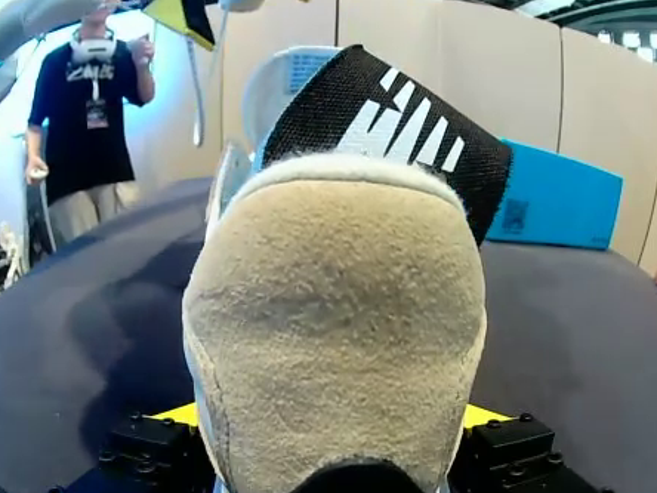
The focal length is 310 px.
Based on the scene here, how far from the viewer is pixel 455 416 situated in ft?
0.195

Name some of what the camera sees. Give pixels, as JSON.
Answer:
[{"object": "black tongue", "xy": [394, 131]}]

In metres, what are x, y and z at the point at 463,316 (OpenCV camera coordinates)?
(0.028, 0.014, 0.059)

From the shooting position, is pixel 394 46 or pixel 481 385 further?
pixel 394 46

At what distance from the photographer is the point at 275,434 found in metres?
0.056

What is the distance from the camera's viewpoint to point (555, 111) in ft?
4.760

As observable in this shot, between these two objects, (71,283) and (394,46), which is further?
(394,46)

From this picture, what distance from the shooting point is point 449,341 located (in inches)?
2.31

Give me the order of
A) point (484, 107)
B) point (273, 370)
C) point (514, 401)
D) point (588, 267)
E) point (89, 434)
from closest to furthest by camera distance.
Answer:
point (273, 370) → point (89, 434) → point (514, 401) → point (588, 267) → point (484, 107)

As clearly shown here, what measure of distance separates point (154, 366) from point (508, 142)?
43.3cm

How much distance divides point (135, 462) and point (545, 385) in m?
0.207

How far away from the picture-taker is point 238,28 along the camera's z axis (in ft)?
5.125

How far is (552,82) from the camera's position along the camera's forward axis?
138.9 cm

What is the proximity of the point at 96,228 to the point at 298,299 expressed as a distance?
0.555 m

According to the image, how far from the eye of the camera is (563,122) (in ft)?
4.758

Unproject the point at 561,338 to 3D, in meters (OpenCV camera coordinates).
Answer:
(0.184, 0.066, 0.187)

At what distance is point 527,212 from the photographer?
0.374 meters

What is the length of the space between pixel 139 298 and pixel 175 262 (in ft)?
0.243
